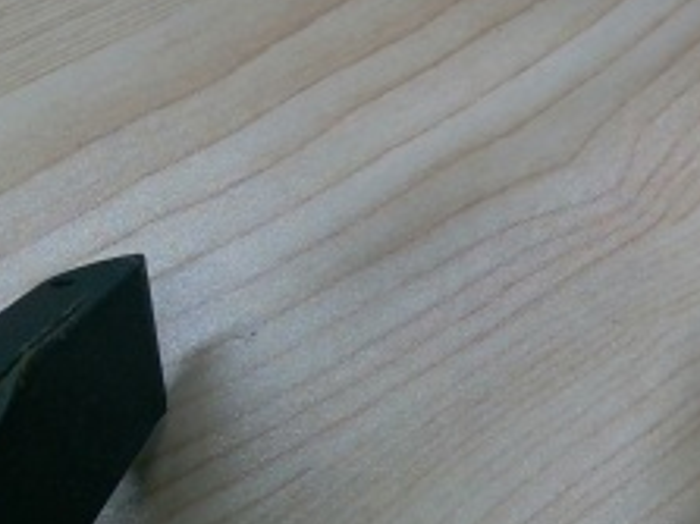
**Question:** Okay, the wooden table at x=463, y=139 versus the point at x=61, y=443: which one's closer to the camera?
**Answer:** the point at x=61, y=443

**Question:** Okay, the point at x=149, y=120 versus the point at x=676, y=450: which one's closer to the camera?
**Answer:** the point at x=676, y=450

**Question:** Okay, the point at x=158, y=374 versus the point at x=572, y=196: which one's closer to the camera?
**Answer:** the point at x=158, y=374

**Question:** Okay, the point at x=695, y=447 versus the point at x=240, y=14: which one's closer to the camera?
**Answer:** the point at x=695, y=447

